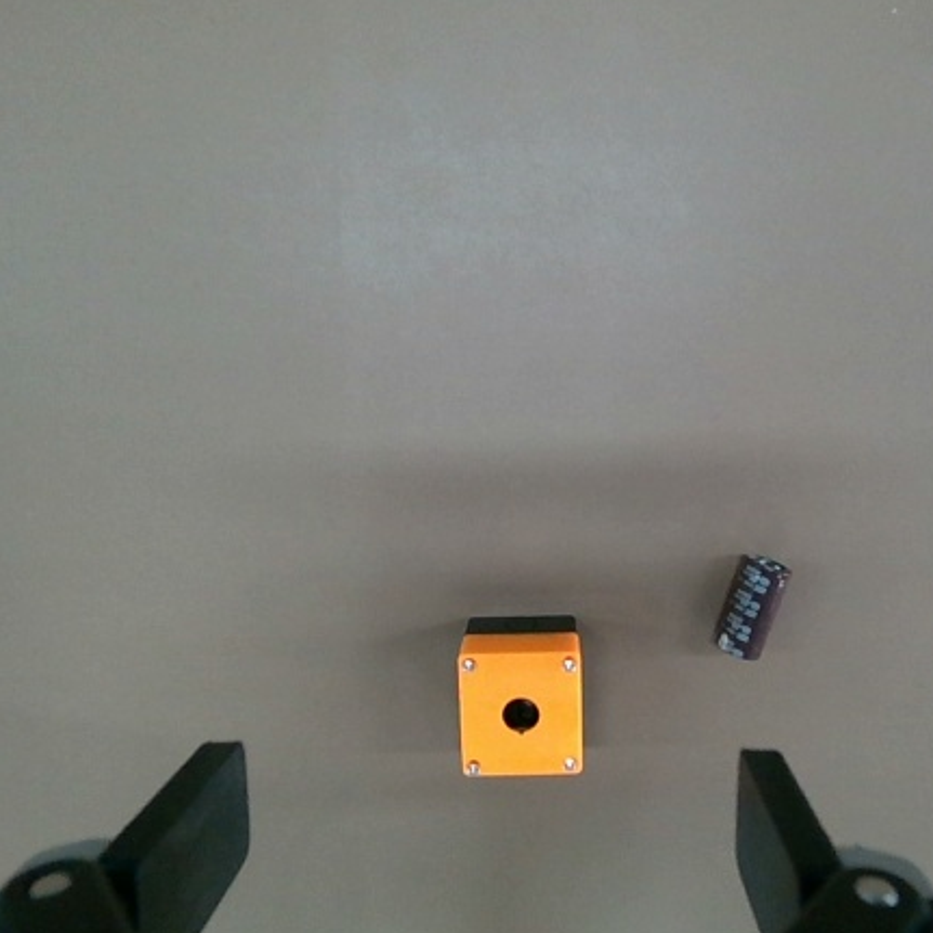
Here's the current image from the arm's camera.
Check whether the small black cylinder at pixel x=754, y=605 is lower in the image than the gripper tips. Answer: no
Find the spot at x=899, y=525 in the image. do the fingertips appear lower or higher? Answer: lower
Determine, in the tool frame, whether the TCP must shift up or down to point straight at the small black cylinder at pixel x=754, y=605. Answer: down
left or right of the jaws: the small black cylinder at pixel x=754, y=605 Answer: right
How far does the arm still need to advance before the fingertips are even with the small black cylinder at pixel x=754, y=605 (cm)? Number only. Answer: 35.7
